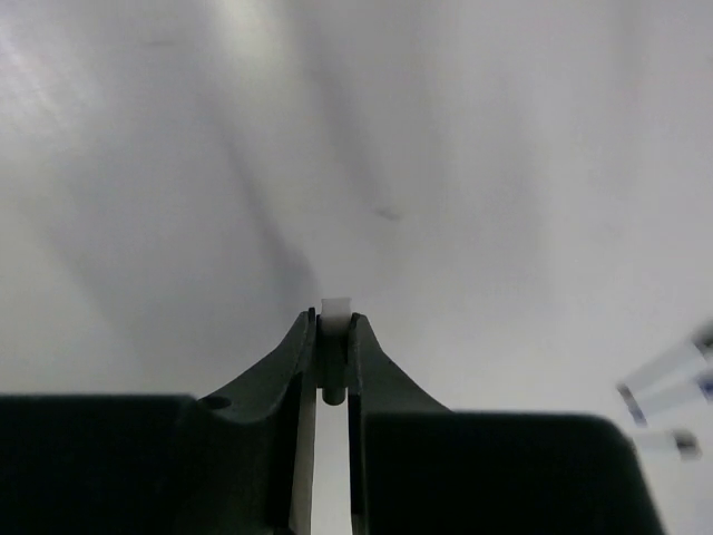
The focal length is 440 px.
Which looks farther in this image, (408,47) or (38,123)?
(408,47)

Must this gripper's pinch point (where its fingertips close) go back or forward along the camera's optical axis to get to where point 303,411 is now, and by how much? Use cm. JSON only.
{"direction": "back", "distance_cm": 5.1}

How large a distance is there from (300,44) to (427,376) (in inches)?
7.80

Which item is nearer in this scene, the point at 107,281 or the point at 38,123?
the point at 38,123

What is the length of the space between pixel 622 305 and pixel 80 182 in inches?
13.18

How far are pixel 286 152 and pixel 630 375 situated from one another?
34.1 cm

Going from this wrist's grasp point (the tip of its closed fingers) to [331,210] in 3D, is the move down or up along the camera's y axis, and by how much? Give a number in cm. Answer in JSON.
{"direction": "up", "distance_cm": 4.5}

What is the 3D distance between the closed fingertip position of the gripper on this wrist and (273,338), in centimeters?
8.1

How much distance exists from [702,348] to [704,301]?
2.41 inches

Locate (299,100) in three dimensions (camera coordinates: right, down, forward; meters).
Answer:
(-0.022, -0.067, 0.172)

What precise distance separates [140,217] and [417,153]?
0.399 feet

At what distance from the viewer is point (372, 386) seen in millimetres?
86

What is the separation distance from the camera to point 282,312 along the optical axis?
215 millimetres

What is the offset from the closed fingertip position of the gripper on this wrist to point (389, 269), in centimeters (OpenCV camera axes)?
(2.4, -1.8, 7.6)

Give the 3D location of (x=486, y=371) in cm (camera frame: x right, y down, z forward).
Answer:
(8.8, 6.8, 29.1)

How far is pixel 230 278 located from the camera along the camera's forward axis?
0.197 meters

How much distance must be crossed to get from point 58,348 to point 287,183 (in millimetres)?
121

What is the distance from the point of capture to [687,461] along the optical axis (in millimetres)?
492

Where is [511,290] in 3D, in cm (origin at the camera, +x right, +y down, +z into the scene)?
(9.5, 1.2, 26.4)

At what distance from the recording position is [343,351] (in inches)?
5.83

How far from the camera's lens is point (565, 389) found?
335mm

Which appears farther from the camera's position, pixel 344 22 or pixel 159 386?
pixel 159 386

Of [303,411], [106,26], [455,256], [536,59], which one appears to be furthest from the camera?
[455,256]

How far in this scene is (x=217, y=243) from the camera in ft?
0.616

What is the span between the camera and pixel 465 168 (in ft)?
0.699

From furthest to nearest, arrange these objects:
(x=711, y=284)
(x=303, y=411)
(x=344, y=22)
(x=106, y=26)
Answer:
(x=711, y=284)
(x=344, y=22)
(x=106, y=26)
(x=303, y=411)

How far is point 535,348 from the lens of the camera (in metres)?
0.298
